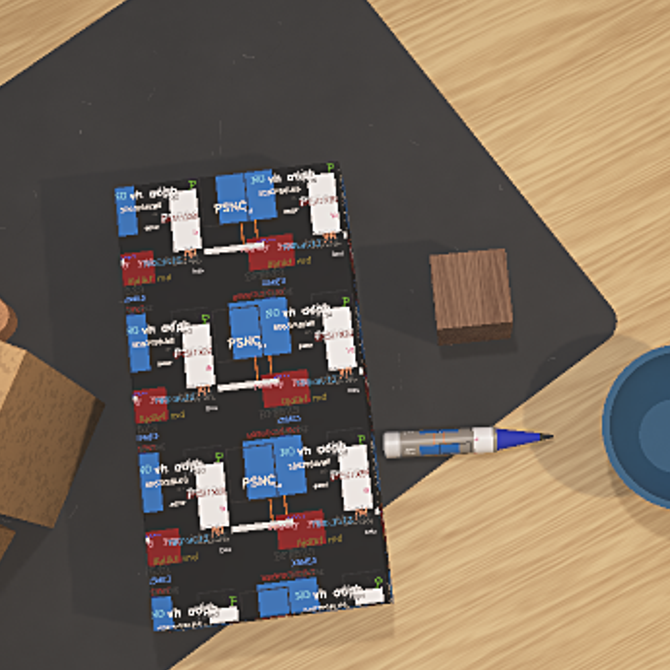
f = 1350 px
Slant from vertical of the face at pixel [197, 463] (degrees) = 90
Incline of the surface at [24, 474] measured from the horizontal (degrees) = 90
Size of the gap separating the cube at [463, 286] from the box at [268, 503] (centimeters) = 4
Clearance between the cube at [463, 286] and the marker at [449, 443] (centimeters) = 5
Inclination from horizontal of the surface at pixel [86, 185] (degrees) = 0
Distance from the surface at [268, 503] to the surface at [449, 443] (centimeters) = 11
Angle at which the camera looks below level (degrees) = 76
